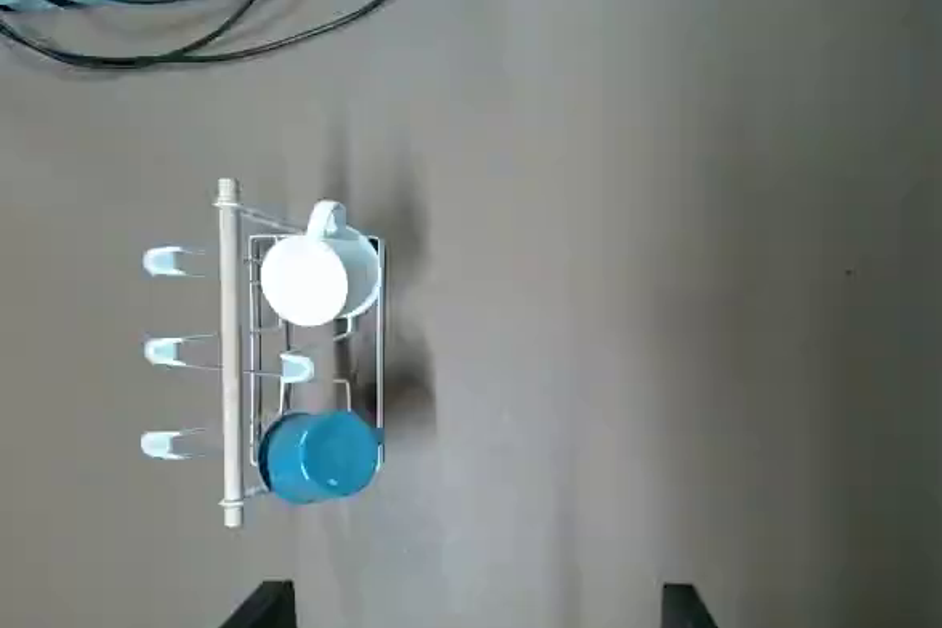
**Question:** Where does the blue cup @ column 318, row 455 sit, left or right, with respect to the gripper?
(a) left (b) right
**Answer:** (a)

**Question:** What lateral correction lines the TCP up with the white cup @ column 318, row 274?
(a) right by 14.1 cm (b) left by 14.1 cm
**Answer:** (b)

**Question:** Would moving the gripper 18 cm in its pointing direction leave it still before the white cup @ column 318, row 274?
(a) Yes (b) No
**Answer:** (a)

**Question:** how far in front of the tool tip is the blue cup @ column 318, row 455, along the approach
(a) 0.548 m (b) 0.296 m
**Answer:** (b)

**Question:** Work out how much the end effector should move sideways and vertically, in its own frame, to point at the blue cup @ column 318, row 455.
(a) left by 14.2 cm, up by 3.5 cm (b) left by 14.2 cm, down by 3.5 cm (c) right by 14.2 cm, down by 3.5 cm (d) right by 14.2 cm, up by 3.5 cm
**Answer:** (b)

